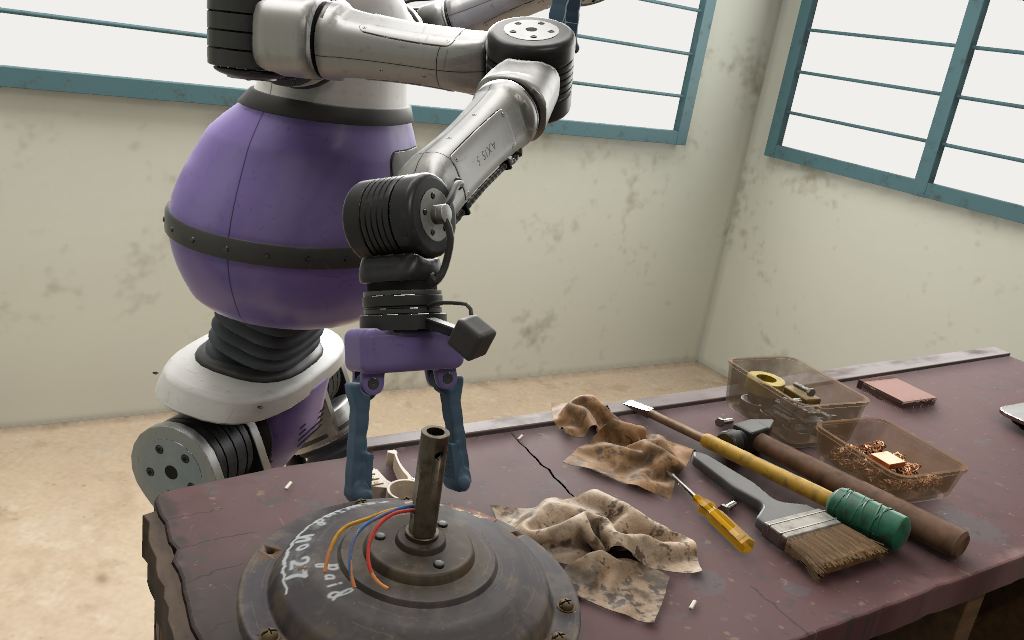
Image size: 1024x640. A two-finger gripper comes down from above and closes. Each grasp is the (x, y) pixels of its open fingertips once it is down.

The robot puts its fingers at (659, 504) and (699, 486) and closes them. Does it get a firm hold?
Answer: Yes

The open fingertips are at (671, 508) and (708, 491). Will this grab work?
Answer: Yes

